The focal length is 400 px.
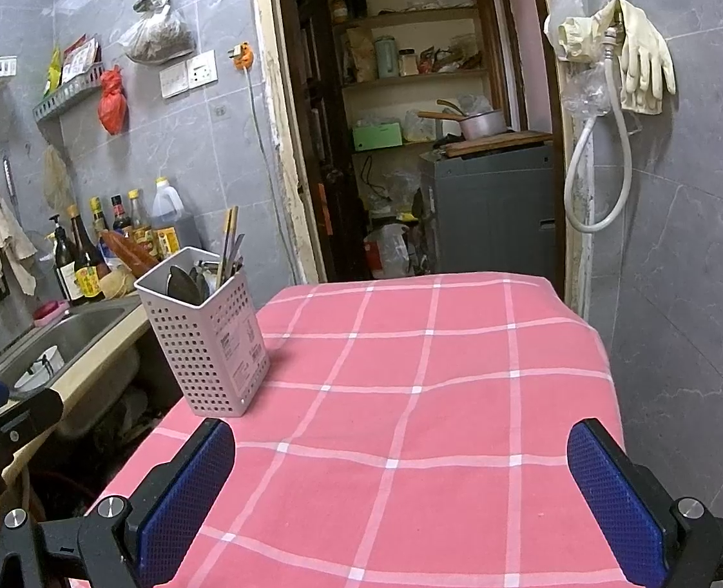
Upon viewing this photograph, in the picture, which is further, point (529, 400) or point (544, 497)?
point (529, 400)

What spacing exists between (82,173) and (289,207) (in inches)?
28.74

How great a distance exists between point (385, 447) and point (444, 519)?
93mm

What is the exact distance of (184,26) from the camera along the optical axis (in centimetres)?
76.3

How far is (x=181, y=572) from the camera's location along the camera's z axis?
0.22 metres

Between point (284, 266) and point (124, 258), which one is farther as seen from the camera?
point (284, 266)

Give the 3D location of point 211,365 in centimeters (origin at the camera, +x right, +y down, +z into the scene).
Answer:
(-15.7, 7.3, 38.7)

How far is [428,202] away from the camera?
1488mm

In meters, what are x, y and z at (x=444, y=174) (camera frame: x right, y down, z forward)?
(0.264, -0.392, 1.234)

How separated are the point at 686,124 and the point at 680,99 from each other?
5.2 centimetres

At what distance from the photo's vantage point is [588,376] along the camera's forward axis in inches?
13.28

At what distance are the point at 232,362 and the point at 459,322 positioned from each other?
28.2 cm

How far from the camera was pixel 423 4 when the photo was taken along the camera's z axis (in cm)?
175.2

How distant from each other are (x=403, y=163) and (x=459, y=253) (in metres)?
1.00

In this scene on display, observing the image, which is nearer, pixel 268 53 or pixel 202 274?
pixel 202 274

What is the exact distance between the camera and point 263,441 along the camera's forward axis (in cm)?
36.2

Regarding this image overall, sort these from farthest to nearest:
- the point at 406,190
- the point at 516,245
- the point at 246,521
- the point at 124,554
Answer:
the point at 406,190 > the point at 516,245 > the point at 246,521 > the point at 124,554

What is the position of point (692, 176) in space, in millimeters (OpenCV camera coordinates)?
(599, -227, 516)

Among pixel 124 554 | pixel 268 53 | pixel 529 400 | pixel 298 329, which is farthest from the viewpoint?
pixel 268 53

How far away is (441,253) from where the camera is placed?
4.438 feet

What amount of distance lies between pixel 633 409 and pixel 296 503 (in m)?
0.96

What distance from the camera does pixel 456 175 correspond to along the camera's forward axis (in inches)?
48.46

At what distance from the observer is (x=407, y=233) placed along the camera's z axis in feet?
6.55
